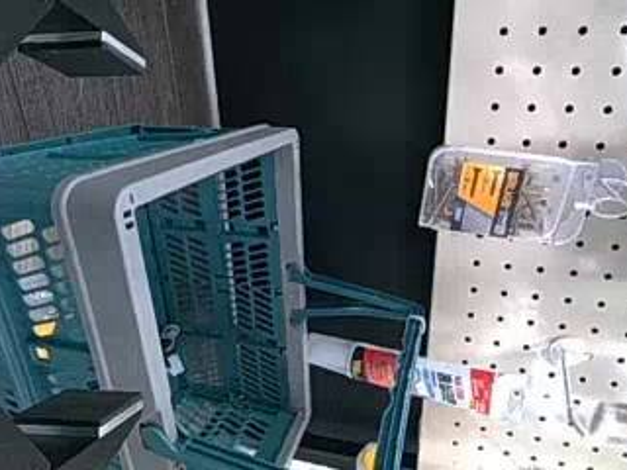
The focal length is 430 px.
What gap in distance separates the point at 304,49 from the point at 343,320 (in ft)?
1.029

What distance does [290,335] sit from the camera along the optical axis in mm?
411

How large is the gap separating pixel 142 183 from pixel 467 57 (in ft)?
0.938

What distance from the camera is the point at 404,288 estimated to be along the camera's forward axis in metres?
0.511

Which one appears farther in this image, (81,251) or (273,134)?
(273,134)

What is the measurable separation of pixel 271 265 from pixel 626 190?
31.3cm

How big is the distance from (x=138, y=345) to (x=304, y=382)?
0.262 metres

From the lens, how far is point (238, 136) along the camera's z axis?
28.9 cm

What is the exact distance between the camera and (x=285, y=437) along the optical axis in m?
0.416

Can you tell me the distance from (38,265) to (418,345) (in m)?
0.238

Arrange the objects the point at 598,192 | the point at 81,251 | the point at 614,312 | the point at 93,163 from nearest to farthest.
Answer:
the point at 81,251 → the point at 93,163 → the point at 598,192 → the point at 614,312

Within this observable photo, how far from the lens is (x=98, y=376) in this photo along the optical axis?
20.9 centimetres

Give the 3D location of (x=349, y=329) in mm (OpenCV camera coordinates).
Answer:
(46, 117, 522)

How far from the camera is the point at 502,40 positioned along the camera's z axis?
0.330 m

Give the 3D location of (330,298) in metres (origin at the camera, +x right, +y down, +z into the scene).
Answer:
(0.021, 0.077, 0.515)

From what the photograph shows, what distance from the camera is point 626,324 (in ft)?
1.207

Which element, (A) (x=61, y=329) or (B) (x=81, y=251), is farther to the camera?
(A) (x=61, y=329)

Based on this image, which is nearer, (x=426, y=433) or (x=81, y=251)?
(x=81, y=251)

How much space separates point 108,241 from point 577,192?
297 mm

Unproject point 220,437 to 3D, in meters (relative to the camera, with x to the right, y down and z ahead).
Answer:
(-0.088, 0.195, 0.415)

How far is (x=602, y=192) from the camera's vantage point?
1.067ft

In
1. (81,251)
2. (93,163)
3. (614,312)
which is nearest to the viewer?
(81,251)

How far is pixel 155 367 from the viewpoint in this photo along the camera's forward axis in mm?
204
